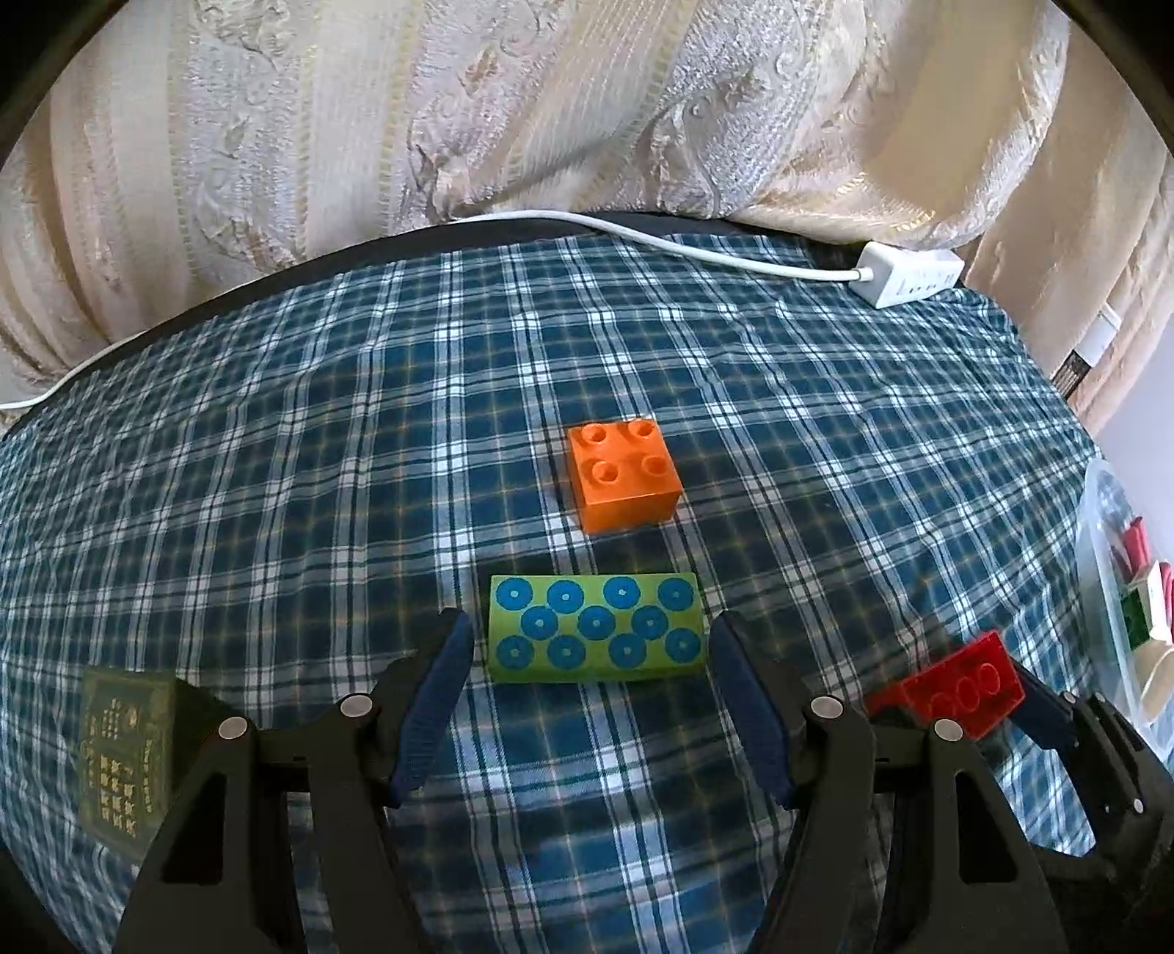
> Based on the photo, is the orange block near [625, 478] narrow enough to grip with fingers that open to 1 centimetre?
no
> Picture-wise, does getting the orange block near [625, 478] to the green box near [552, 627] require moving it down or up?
down
